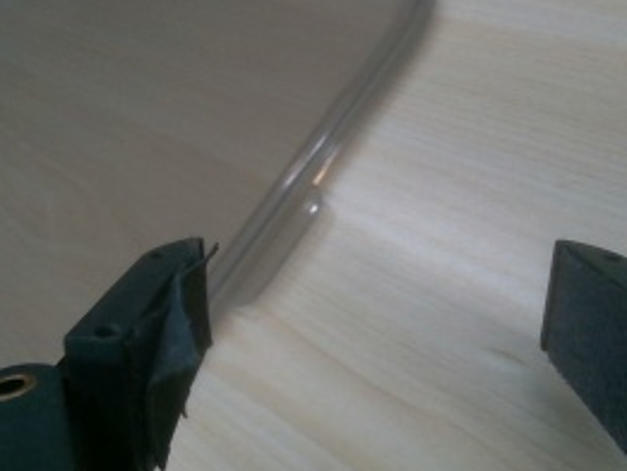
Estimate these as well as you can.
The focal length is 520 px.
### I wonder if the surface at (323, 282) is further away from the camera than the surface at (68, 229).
No.

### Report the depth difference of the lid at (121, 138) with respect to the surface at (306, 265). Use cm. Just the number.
6.0

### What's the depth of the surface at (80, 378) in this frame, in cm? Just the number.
6.6

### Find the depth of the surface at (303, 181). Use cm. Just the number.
17.4

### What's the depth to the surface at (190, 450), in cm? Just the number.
15.1

